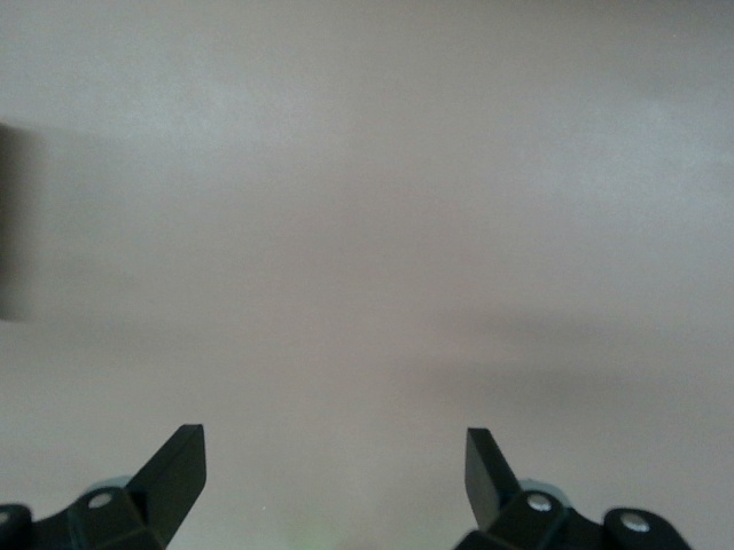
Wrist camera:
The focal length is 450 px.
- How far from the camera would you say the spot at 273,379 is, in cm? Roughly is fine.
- 60 cm
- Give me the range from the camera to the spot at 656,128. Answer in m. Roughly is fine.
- 0.53 m
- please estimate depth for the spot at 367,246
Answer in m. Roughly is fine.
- 0.56 m
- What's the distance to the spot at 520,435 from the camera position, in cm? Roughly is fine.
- 60 cm
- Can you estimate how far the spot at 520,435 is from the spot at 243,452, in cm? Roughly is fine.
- 38 cm
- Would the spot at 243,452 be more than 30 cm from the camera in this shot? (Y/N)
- Y
